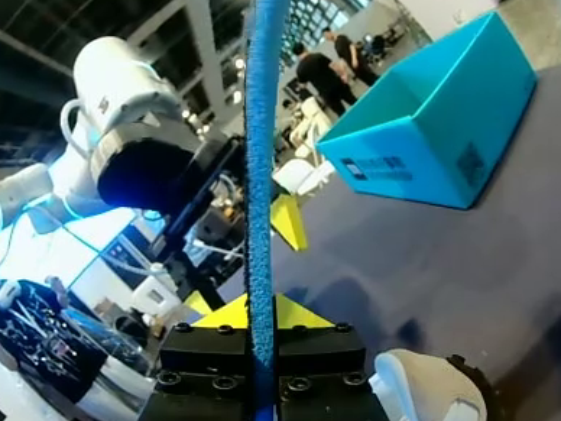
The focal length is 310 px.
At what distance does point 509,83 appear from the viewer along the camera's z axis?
0.327m

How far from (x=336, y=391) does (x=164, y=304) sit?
473.2 centimetres

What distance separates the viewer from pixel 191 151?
0.240 meters

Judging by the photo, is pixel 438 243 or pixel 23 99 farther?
pixel 23 99

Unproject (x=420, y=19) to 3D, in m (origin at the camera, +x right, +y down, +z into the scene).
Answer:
(2.749, -3.565, 4.545)

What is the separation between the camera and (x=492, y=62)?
1.035 feet

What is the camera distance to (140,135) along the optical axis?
0.200 metres

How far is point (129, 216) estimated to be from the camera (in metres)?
1.764

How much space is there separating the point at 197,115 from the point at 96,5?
3.668 m

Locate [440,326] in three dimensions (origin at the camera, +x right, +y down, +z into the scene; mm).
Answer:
(153, 113, 249)

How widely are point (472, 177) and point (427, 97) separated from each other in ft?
1.329

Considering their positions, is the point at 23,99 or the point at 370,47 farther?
the point at 370,47

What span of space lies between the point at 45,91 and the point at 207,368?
6.546 metres

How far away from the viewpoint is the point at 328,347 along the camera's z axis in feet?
0.257

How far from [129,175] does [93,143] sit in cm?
16.8

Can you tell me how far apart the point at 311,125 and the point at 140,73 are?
8.514 feet

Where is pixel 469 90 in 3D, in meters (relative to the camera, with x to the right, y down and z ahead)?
(0.241, -0.144, 0.309)

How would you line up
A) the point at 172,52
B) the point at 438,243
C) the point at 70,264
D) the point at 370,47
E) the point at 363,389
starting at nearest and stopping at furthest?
the point at 363,389 → the point at 438,243 → the point at 70,264 → the point at 370,47 → the point at 172,52

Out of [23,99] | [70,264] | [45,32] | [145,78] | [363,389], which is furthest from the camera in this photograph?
[23,99]

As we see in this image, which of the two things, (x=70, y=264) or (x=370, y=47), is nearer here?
(x=70, y=264)

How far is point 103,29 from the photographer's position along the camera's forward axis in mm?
4339

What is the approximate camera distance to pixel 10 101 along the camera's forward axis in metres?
3.633

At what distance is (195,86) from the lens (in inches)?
273.10
